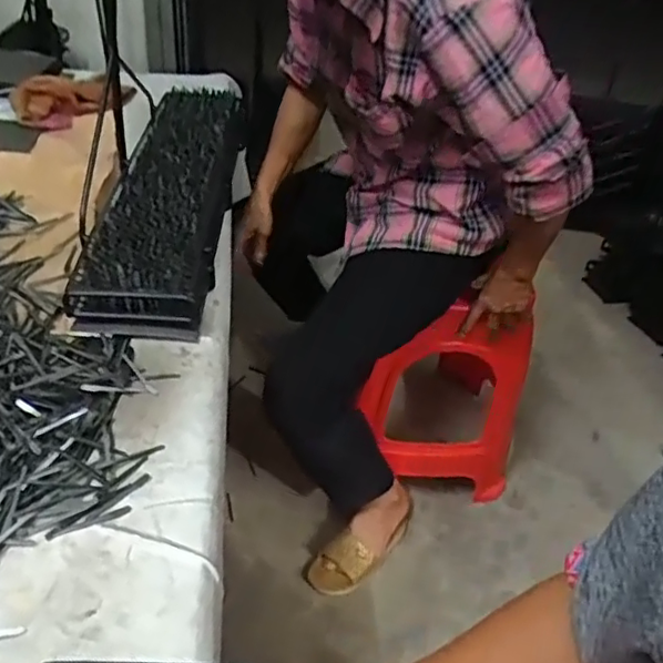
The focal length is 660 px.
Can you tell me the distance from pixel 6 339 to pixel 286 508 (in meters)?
0.789

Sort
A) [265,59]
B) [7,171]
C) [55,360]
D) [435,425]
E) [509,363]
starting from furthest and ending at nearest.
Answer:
[265,59]
[435,425]
[509,363]
[7,171]
[55,360]

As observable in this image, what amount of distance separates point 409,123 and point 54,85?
2.320 feet

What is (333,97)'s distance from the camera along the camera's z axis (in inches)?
41.47

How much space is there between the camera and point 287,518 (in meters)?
1.347

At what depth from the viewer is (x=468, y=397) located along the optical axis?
5.715 ft

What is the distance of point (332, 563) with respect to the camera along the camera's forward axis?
1220mm

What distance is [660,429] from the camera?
1.738m

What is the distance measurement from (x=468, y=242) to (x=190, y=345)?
0.487 metres

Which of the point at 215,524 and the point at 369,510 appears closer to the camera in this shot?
the point at 215,524

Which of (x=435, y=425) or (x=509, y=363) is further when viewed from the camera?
(x=435, y=425)

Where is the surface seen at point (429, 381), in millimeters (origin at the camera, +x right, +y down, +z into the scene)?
(253, 130, 1697)

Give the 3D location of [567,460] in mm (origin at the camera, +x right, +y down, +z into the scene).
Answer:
(583, 319, 1629)

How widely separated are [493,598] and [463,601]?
0.058 meters

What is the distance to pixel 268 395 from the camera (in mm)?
1645

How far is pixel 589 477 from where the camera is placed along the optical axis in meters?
1.601

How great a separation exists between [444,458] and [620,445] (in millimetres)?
615

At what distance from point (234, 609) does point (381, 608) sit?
274mm

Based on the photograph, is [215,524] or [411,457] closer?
[215,524]

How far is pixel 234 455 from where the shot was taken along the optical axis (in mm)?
1369

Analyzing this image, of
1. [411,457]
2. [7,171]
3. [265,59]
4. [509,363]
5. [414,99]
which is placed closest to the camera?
[414,99]

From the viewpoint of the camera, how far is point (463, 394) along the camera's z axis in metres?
1.729

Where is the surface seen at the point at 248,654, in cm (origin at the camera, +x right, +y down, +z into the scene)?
(-13.1, 51.1, 104.2)
